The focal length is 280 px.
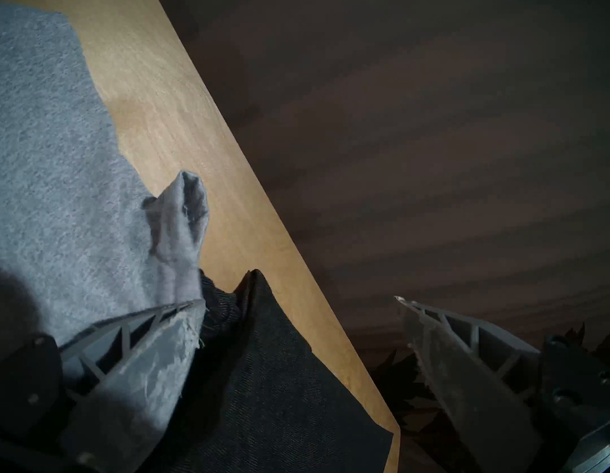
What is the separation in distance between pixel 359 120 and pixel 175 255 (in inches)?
26.71

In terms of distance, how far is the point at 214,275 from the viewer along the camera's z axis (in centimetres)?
20.0

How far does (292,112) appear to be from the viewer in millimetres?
728

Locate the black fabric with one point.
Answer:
(270,400)

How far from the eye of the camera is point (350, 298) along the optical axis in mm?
1103

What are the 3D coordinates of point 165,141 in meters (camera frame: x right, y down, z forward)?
(-0.097, -0.066, 0.183)

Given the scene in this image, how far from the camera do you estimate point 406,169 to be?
739 millimetres

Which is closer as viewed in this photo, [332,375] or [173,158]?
[173,158]

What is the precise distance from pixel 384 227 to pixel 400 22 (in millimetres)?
556

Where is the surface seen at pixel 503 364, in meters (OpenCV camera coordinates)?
(0.055, 0.035, 0.068)

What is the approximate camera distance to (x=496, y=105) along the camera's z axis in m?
0.58

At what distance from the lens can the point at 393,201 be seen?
2.640 ft

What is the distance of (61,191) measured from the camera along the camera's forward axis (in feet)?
0.34

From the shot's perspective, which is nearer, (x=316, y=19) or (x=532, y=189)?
(x=316, y=19)

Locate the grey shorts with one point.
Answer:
(29, 166)

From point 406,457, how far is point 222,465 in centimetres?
118.8

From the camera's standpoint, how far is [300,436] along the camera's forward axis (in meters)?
0.21

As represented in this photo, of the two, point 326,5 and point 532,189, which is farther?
point 532,189

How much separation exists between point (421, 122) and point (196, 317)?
724 millimetres
